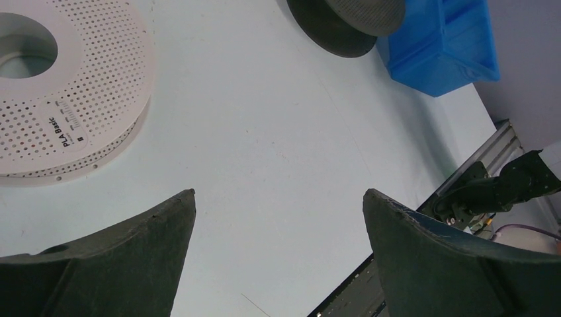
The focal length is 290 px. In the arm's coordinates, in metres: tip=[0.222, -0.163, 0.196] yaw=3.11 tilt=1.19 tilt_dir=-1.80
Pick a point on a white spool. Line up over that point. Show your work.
White spool: pixel (71, 108)
Where the gripper would land: (203, 218)
Offset right in the image ≈ -0.123 m
Offset up in the image ≈ 0.075 m
Image right, in the arm's axes = (cos(yaw), sin(yaw)) = (cos(3.11), sin(3.11)) = (-1.000, 0.032)
Image up, in the arm's axes = (-sin(yaw), cos(yaw)) = (-0.032, -1.000)
Move = offset right × image right + offset up × image up = -0.123 × (-1.000, 0.032) + 0.075 × (-0.032, -1.000) = (0.121, -0.079) m
New position = tip + move = (0.222, -0.163) + (0.121, -0.079) = (0.343, -0.242) m
Distance to move = √(0.121² + (-0.079)²) = 0.145 m
Lined up to begin with (within 0.02 m)? 0.145 ≥ 0.02, so no
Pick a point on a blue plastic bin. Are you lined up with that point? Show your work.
Blue plastic bin: pixel (438, 55)
Where the gripper would land: (203, 218)
Offset right in the image ≈ 0.325 m
Offset up in the image ≈ 0.253 m
Image right, in the arm's axes = (cos(yaw), sin(yaw)) = (cos(3.11), sin(3.11)) = (-1.000, 0.032)
Image up, in the arm's axes = (-sin(yaw), cos(yaw)) = (-0.032, -1.000)
Move = offset right × image right + offset up × image up = 0.325 × (-1.000, 0.032) + 0.253 × (-0.032, -1.000) = (-0.333, -0.243) m
New position = tip + move = (0.222, -0.163) + (-0.333, -0.243) = (-0.111, -0.406) m
Distance to move = √((-0.333)² + (-0.243)²) = 0.412 m
Lined up (within 0.02 m)? 0.412 ≥ 0.02, so no
